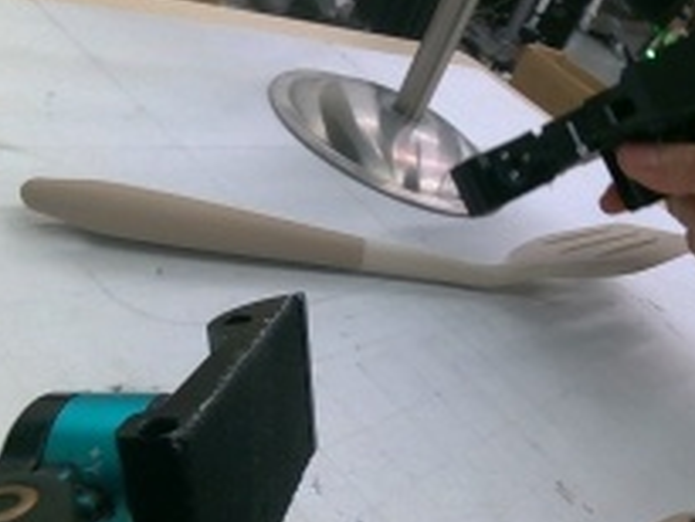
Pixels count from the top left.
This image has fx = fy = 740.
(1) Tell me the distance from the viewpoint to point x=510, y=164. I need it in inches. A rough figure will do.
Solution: Around 12 inches
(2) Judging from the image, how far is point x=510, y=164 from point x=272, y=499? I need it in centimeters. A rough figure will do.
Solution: Around 24 centimeters
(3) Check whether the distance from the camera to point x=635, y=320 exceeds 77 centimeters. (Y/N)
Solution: N
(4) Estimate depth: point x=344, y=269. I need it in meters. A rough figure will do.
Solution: Around 0.31 meters
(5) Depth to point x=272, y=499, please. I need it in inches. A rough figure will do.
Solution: Around 4 inches
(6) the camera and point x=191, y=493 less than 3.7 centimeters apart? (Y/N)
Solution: N
